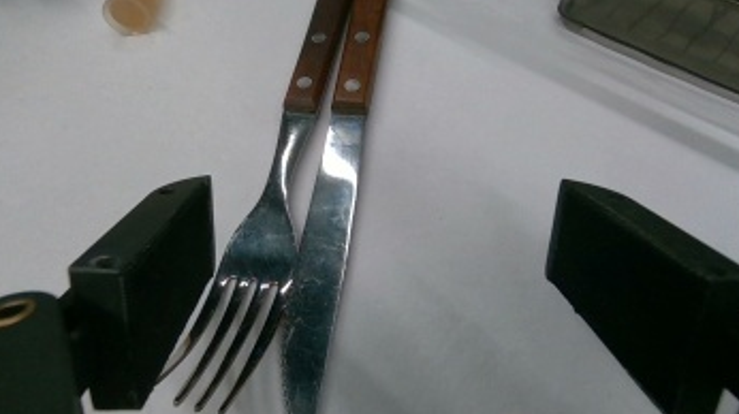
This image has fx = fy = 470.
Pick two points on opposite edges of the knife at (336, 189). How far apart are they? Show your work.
Actual size ≈ 1.3 cm
Endpoints: (315, 186), (355, 193)
Size in the image = √((355 - 315)² + (193 - 186)²) = 41 px
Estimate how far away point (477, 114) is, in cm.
17.0
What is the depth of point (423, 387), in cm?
11.6
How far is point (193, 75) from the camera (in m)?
0.198
